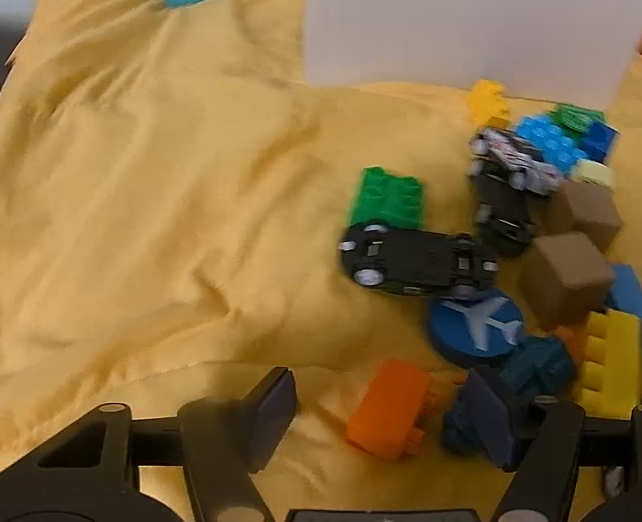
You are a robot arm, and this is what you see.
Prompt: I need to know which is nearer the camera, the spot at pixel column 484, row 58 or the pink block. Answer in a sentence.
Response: I don't see any pink block in this image.

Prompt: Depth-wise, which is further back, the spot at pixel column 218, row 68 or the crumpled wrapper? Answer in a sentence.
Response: I can't tell, because I don't see any crumpled wrapper.

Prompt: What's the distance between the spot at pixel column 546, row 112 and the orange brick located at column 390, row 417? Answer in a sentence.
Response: The distance is about 0.257 metres.

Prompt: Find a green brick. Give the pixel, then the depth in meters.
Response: column 387, row 196, 0.212 metres

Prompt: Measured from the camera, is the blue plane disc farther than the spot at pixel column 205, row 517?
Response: Yes

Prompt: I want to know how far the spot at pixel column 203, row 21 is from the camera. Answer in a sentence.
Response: Its depth is about 0.361 metres.

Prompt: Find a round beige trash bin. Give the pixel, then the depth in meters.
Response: I can't tell, because I don't see any round beige trash bin.

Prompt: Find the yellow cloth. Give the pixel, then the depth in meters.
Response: column 124, row 225, 0.214 metres

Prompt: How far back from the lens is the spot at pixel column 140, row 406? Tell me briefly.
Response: Approximately 0.159 metres.

